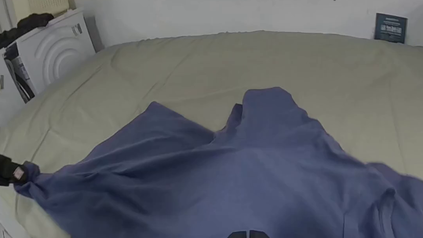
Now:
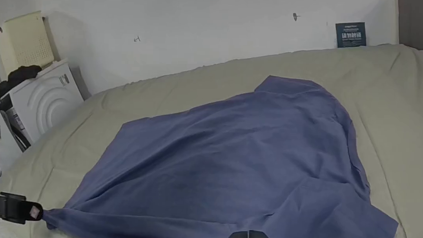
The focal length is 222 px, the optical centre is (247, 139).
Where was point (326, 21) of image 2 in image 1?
[367, 8]
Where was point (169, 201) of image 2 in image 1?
[165, 204]
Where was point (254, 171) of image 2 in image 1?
[268, 184]
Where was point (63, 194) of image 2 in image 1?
[53, 163]
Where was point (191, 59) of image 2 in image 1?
[214, 23]
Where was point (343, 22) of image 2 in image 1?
[385, 14]
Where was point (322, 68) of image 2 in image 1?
[358, 62]
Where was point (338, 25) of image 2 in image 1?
[379, 15]
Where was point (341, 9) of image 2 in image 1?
out of view
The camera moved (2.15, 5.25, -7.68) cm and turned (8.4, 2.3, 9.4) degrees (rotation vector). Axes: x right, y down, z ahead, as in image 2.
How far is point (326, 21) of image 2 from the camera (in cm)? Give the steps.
In image 1: (367, 8)
Lens distortion: too large to triangulate
Depth ≈ 108.2 cm
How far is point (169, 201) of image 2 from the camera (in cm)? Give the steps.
In image 1: (165, 204)
Lens distortion: too large to triangulate
Depth ≈ 36.1 cm
